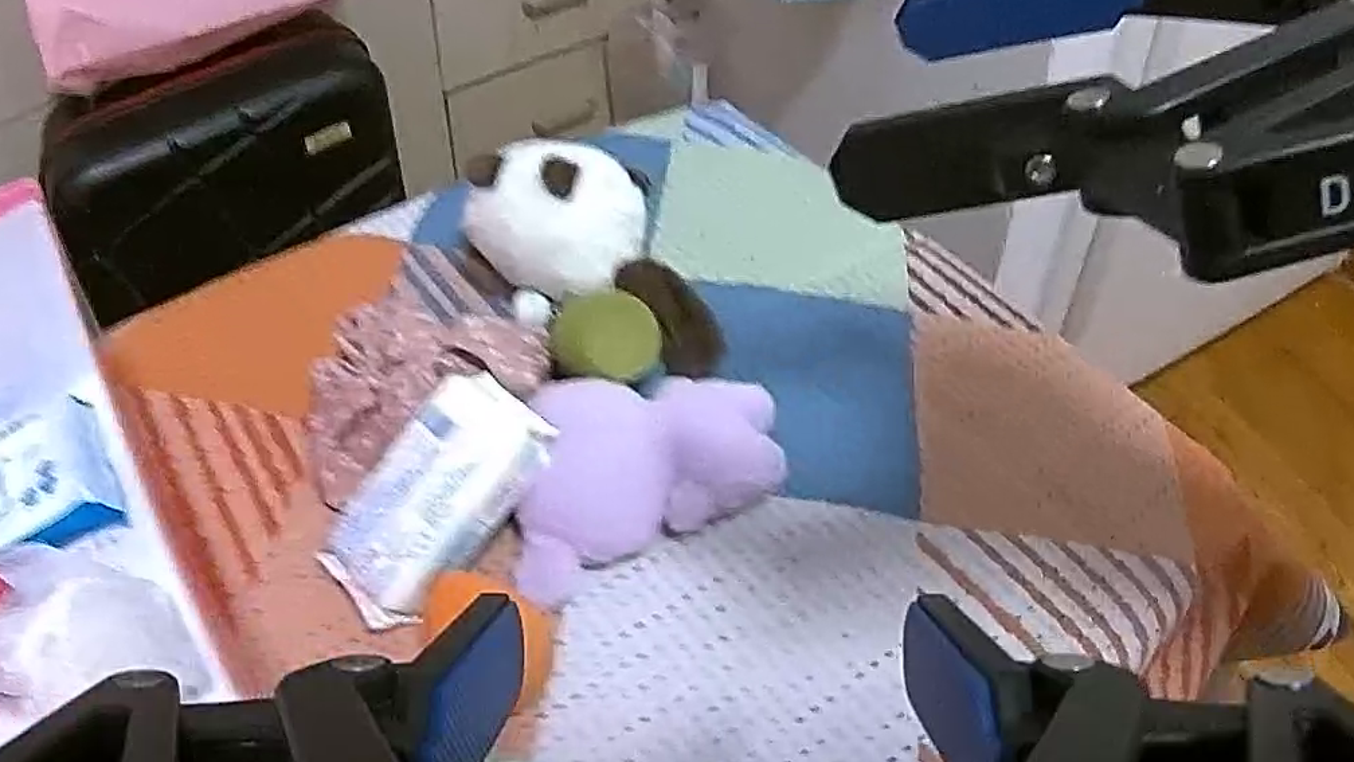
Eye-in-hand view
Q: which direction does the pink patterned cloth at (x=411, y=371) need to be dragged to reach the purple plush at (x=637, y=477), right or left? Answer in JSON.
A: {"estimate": "right"}
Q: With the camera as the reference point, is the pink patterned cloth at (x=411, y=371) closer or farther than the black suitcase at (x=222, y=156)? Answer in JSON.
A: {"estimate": "closer"}
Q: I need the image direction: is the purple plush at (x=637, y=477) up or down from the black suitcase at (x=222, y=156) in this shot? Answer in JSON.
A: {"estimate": "down"}
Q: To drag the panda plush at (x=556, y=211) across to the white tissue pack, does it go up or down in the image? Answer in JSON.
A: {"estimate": "down"}
